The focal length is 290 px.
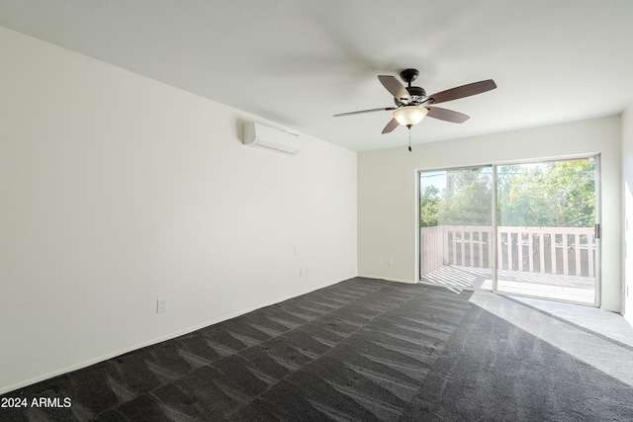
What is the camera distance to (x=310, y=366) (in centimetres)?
235

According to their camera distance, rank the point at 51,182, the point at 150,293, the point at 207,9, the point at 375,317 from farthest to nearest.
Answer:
the point at 375,317
the point at 150,293
the point at 51,182
the point at 207,9

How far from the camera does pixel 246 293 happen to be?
3.66 metres

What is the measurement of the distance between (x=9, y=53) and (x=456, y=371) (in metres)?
3.97

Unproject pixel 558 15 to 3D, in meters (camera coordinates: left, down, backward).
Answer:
(-1.53, -1.24, -1.86)

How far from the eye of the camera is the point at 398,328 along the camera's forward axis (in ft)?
10.3

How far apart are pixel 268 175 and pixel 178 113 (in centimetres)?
135

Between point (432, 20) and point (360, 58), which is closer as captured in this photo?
point (432, 20)

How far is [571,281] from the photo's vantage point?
4113 millimetres

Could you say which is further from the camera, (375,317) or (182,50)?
(375,317)

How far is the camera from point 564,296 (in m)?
4.13

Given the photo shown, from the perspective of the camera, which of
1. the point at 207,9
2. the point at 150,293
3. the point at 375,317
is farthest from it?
the point at 375,317

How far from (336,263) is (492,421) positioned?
3.64m

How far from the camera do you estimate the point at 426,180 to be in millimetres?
5281

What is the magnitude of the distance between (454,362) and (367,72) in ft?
8.43

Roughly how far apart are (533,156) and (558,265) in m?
1.59

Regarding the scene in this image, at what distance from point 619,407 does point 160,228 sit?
3.69 metres

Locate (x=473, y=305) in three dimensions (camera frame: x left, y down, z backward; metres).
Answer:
(-2.08, 1.26, -3.91)

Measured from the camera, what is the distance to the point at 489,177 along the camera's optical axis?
184 inches

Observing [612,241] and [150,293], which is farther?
[612,241]

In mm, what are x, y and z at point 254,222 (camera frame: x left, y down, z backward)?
(795, 153, -3779)

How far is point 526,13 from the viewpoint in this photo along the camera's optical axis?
1.85 m

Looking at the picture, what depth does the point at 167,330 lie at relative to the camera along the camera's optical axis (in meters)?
2.87
